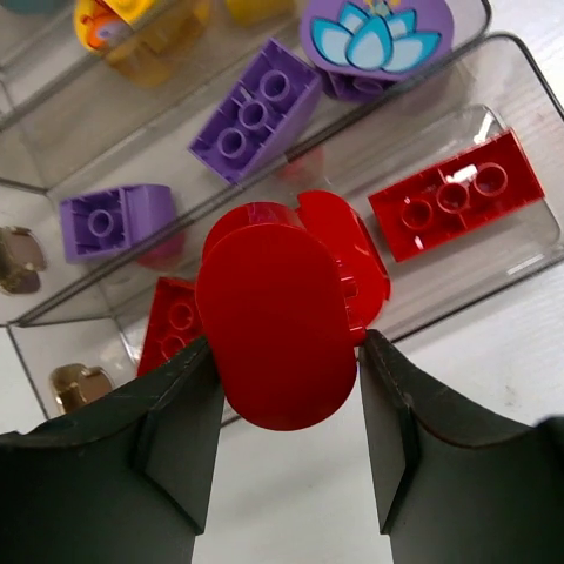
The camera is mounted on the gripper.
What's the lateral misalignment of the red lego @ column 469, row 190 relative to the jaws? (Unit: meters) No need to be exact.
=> 0.07 m right.
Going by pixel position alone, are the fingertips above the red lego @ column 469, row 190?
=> No.
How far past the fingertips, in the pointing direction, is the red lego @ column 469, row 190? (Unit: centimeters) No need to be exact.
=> About 7 cm.
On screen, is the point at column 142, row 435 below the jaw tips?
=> Yes.
